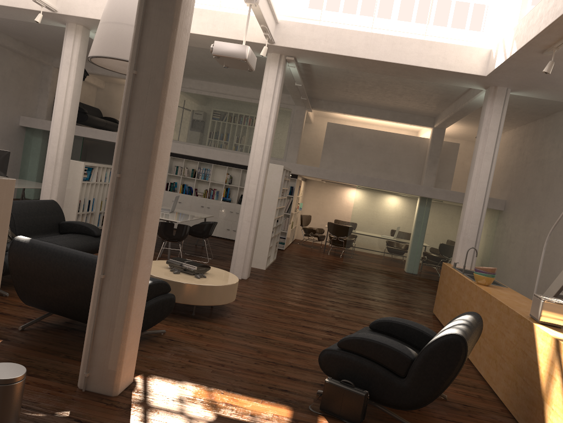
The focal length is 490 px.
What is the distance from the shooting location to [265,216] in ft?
40.9

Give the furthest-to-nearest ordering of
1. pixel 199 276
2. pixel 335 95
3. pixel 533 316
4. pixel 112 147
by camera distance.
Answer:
pixel 112 147
pixel 335 95
pixel 199 276
pixel 533 316

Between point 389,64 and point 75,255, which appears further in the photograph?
point 389,64

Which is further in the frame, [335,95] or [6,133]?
[6,133]

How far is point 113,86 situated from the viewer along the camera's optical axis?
21856mm

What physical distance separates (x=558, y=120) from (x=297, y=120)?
798 centimetres

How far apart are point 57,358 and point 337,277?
8.97 metres

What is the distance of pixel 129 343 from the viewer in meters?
4.67

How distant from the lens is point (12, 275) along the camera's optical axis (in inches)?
221

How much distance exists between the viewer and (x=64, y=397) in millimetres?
4425

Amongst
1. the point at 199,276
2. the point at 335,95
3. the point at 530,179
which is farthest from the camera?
the point at 335,95

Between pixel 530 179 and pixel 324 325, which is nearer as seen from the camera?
pixel 324 325

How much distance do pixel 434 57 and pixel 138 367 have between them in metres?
7.78

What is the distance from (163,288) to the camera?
6.15 metres

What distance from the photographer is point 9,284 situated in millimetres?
7473

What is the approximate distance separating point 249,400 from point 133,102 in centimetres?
317

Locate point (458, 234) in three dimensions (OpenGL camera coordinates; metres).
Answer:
(3.82, -0.50, -10.54)

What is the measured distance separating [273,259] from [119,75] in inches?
362

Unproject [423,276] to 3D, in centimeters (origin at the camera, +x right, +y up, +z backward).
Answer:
(471, -214, -1616)

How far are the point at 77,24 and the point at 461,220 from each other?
9.64 m

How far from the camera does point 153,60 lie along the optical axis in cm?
443

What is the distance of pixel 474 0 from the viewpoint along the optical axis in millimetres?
9457

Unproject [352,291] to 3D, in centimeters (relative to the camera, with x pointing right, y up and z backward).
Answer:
(170, -192, -1171)
